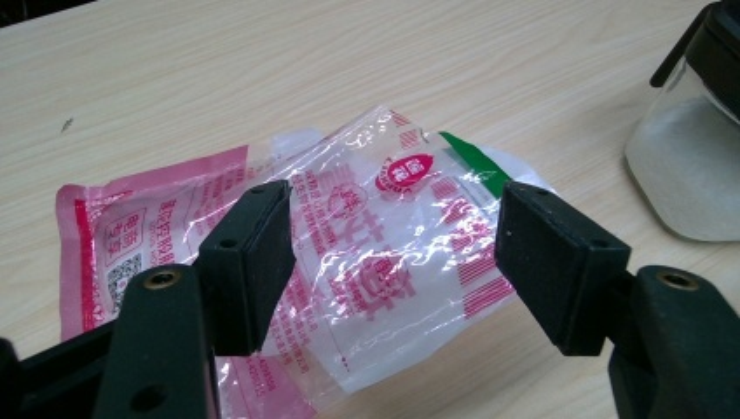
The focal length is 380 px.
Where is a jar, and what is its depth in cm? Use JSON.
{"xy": [681, 152], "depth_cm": 17.7}
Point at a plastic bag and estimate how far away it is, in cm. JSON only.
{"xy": [397, 281], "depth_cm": 15.3}
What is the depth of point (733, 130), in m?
0.161
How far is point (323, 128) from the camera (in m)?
0.262
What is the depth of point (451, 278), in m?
0.148
